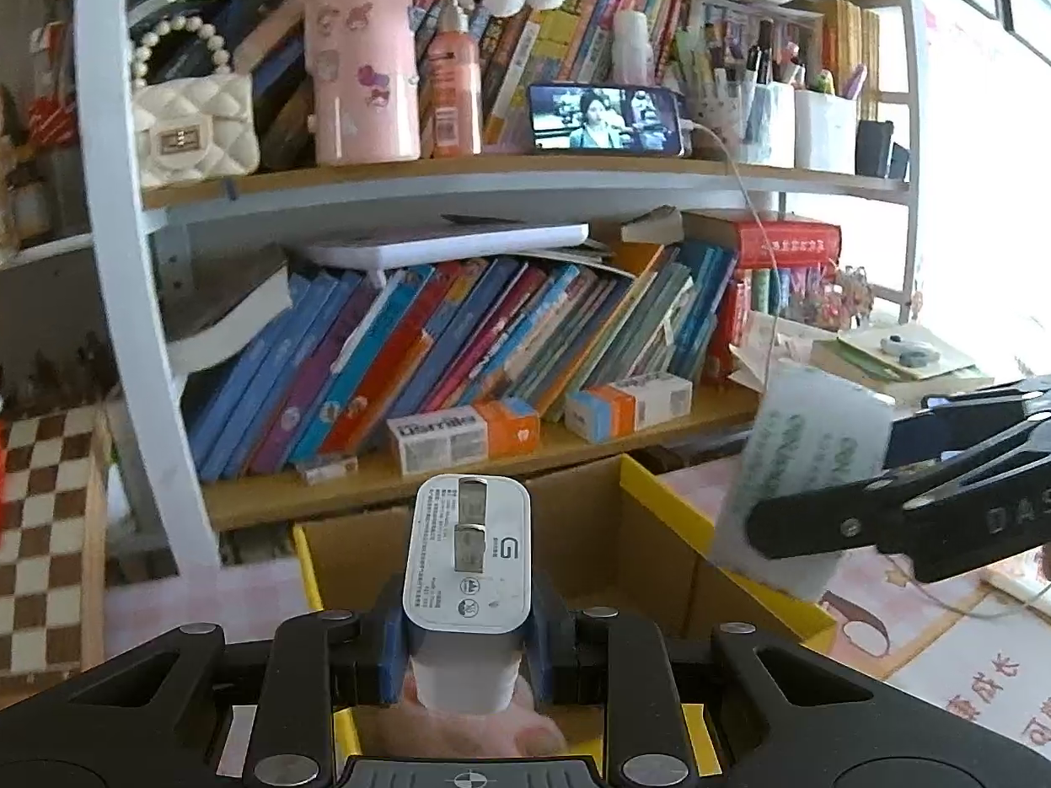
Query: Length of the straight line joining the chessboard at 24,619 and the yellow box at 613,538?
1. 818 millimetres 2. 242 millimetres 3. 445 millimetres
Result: 3. 445 millimetres
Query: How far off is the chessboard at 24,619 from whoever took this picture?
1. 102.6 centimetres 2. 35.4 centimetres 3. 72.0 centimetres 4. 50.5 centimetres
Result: 2. 35.4 centimetres
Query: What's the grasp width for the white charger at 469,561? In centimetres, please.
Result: 2.5 centimetres.
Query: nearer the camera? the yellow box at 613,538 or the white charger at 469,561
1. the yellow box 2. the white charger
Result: 2. the white charger
